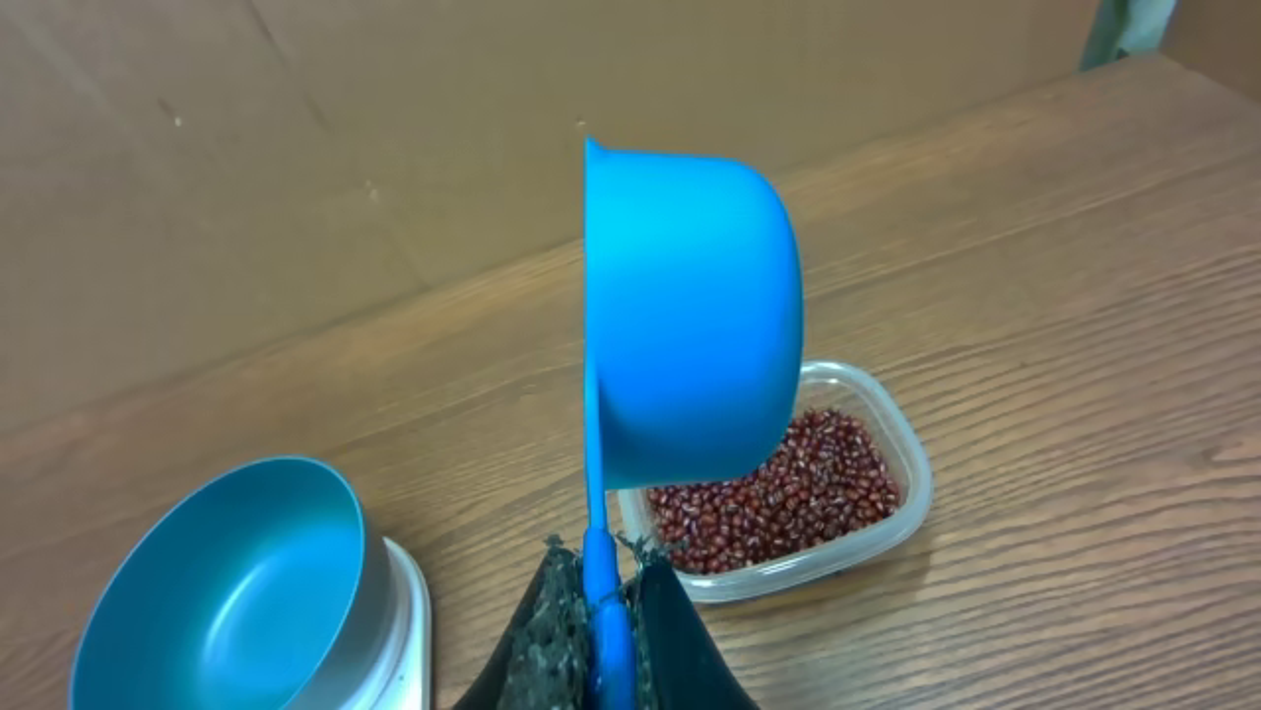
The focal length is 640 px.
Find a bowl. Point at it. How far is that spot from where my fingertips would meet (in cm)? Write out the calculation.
Where the fingertips would meet: at (622, 586), depth ≈ 9.5 cm
Bowl: at (243, 618), depth ≈ 40.3 cm
Forward = object depth - fingertip depth = 40.3 - 9.5 = 30.8 cm
Right of the fingertips ≈ -24.2 cm
Down from the fingertips ≈ 13.5 cm
Total distance = sqrt(forward^2 + right^2 + down^2) = sqrt(30.8^2 + (-24.2)^2 + 13.5^2) = 41.4 cm
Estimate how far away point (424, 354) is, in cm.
57.7
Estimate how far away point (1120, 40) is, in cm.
59.8
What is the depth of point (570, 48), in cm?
50.4
